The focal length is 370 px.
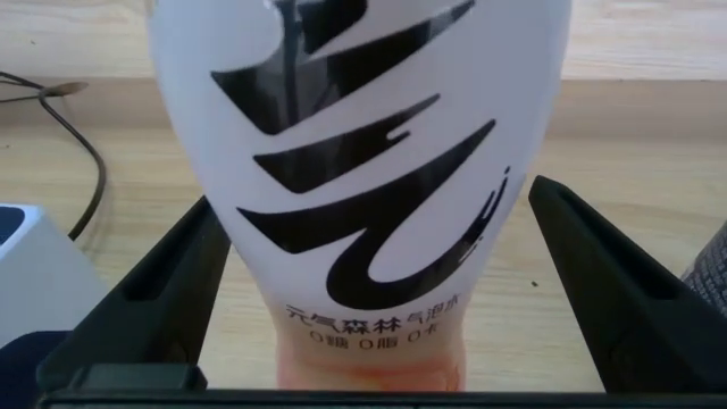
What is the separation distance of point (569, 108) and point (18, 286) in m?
0.383

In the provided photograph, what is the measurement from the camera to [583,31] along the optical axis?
338 mm

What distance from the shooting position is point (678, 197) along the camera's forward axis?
232 mm

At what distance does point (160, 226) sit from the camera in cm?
25.1

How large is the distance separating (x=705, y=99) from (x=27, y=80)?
29.23 inches

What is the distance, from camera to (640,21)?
0.326 m

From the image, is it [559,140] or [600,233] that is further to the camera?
[559,140]

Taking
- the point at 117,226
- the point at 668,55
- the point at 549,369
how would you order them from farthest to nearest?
the point at 668,55 → the point at 117,226 → the point at 549,369

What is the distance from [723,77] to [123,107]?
596mm

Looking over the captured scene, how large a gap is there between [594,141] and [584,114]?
4.3 cm

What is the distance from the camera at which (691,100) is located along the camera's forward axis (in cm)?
32.4

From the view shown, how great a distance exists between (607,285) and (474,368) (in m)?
0.091

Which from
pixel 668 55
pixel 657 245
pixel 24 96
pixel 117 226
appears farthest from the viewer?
pixel 24 96

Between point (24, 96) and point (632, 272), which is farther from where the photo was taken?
point (24, 96)

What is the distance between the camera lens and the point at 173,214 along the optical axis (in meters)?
0.258

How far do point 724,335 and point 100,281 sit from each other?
0.232 metres

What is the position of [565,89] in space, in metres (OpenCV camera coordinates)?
(0.193, -0.109, 0.349)

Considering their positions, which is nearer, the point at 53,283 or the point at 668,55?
the point at 53,283

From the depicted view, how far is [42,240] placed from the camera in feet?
0.507

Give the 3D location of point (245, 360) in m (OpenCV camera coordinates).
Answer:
(-0.052, 0.071, 0.165)

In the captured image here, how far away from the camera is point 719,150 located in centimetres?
26.7

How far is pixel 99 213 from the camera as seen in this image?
26.3 centimetres

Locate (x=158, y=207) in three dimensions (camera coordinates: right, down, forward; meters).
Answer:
(-0.145, 0.003, 0.262)
